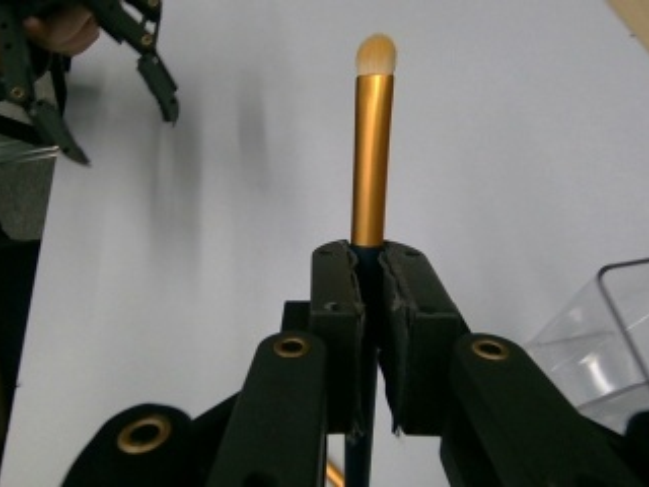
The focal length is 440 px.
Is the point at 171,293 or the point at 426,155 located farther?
the point at 426,155

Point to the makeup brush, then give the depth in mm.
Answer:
[372,153], 93 mm

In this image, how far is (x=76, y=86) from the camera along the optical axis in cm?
40.9

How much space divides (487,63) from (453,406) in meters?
0.377

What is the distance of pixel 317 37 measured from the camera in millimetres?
414

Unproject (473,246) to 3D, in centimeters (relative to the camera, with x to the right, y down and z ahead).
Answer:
(10.0, 0.2, 29.5)

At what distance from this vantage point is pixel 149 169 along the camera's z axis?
0.355 m

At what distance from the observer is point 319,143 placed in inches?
13.88

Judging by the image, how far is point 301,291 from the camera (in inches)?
11.44

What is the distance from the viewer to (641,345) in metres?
0.258

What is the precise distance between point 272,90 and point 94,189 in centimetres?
17.0

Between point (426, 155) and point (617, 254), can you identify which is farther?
point (426, 155)

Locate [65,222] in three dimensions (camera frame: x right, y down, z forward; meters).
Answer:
(-0.199, -0.016, 0.335)

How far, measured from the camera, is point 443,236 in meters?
0.301

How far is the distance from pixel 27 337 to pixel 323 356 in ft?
0.994

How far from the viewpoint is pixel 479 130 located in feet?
1.128

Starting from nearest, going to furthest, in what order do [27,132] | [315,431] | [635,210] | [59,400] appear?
[315,431], [59,400], [635,210], [27,132]

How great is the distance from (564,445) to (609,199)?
310mm
